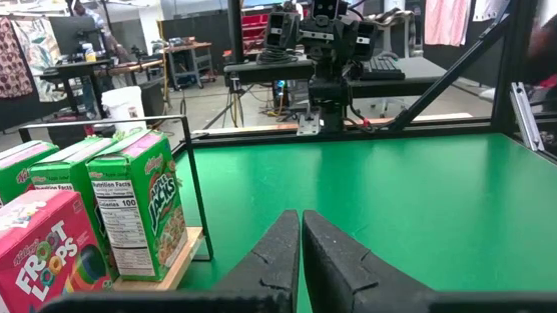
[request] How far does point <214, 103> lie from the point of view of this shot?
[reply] 507 centimeters.
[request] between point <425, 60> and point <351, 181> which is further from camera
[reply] Point <425, 60>.
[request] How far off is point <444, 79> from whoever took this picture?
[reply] 69 centimeters.
